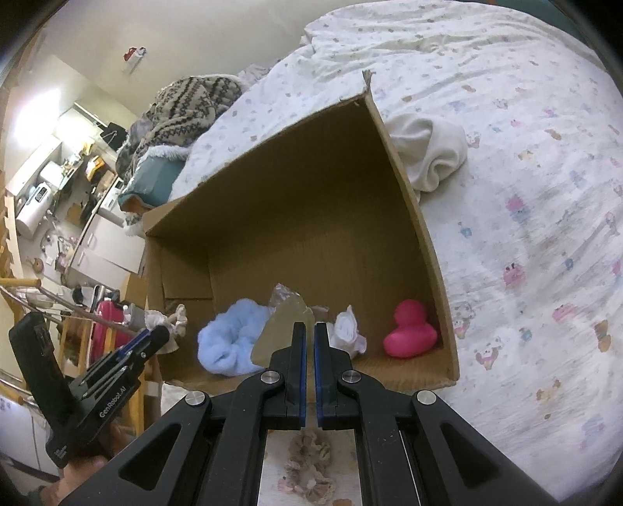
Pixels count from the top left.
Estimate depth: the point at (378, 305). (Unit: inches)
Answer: 8.3 in
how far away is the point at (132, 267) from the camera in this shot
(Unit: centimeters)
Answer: 214.4 cm
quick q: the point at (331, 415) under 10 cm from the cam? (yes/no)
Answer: yes
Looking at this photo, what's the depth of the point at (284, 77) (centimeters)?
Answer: 67.4 cm
